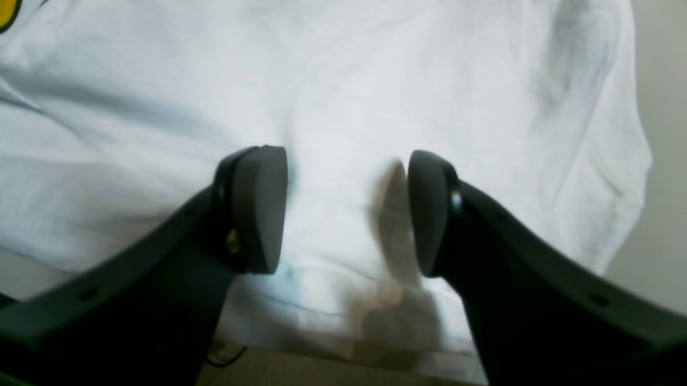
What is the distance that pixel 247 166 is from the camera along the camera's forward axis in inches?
3.24

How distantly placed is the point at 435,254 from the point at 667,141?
164 mm

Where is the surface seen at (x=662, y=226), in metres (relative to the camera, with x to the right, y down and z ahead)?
(0.169, 0.018, 0.153)

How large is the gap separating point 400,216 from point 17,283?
15.4 centimetres

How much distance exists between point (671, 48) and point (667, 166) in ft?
0.207

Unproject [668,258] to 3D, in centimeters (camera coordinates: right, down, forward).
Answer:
(17.5, 3.5, 15.6)

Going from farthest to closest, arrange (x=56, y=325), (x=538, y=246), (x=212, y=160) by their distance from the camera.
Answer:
(x=212, y=160) → (x=538, y=246) → (x=56, y=325)

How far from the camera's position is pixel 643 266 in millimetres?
154

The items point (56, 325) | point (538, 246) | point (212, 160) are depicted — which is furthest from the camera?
point (212, 160)

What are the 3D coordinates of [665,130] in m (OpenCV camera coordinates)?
(0.169, -0.033, 0.152)

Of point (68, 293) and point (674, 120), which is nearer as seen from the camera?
point (68, 293)

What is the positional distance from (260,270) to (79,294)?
0.146 feet

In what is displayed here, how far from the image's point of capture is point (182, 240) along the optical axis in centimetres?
6.9

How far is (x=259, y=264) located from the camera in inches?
3.50

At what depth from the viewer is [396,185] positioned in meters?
0.134

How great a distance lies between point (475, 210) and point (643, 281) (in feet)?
0.505

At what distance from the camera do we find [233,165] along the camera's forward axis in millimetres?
84

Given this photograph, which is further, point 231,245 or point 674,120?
point 674,120

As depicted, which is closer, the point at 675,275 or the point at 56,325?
the point at 56,325

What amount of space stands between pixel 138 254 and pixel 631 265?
0.218 metres

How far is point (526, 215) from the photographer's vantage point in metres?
0.141

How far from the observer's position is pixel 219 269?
85 millimetres

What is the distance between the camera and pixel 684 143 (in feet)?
0.502
